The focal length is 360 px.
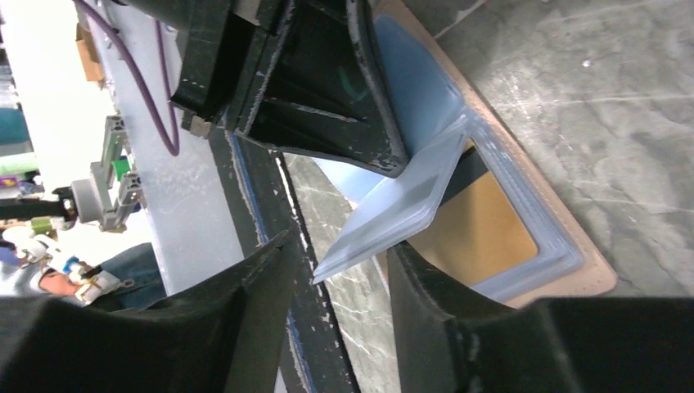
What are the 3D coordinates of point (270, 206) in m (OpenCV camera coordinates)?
(-0.073, 0.010, 0.313)

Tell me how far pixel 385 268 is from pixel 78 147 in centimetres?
258.0

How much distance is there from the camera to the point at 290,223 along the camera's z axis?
293mm

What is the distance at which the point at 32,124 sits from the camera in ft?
6.823

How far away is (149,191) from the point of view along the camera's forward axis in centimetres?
63.7

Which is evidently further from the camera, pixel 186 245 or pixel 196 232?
pixel 186 245

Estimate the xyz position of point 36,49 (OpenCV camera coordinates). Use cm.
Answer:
(-197.5, -90.4, 219.0)

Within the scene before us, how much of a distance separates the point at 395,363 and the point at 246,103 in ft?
0.606

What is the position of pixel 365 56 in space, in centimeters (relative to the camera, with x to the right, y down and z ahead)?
(0.4, -5.0, 12.9)

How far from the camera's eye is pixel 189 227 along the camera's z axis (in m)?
0.494

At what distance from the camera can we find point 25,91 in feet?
6.936

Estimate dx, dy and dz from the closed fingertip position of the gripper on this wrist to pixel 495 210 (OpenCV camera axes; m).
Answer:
(0.069, -0.012, 0.008)

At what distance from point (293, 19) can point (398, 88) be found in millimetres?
73

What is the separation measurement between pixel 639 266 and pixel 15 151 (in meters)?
2.868

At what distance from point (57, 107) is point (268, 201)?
2.590 metres

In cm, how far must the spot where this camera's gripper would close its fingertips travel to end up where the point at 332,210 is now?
9.9

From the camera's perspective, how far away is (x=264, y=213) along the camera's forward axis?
1.056 feet

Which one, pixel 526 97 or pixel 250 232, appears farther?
pixel 250 232

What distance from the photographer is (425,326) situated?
0.072 meters

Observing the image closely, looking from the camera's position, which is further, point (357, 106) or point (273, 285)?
point (357, 106)

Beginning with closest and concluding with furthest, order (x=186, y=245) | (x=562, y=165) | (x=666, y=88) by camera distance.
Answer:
(x=666, y=88) → (x=562, y=165) → (x=186, y=245)

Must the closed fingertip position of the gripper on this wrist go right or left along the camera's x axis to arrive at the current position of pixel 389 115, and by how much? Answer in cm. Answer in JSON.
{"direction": "right", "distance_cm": 2.2}

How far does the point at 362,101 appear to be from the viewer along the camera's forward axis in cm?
15.0

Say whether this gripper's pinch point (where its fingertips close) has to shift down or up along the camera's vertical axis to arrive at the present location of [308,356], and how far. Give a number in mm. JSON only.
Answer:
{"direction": "down", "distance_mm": 124}

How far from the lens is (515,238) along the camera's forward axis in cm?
15.4

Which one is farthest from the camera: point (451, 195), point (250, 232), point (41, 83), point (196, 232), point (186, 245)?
point (41, 83)

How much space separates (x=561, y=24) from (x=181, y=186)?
1.562 ft
